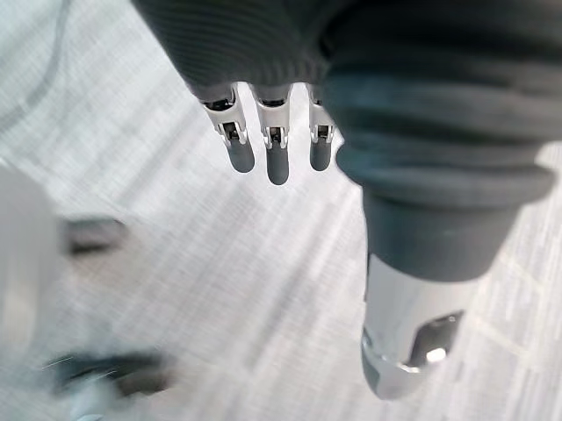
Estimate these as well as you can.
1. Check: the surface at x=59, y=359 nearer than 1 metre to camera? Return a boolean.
true
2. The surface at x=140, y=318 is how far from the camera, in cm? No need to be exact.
48 centimetres
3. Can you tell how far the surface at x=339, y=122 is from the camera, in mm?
56 millimetres
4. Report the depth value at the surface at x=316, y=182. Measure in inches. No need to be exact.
25 inches
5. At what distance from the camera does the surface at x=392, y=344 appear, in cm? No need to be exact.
7 centimetres
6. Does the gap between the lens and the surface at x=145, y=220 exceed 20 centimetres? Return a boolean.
true
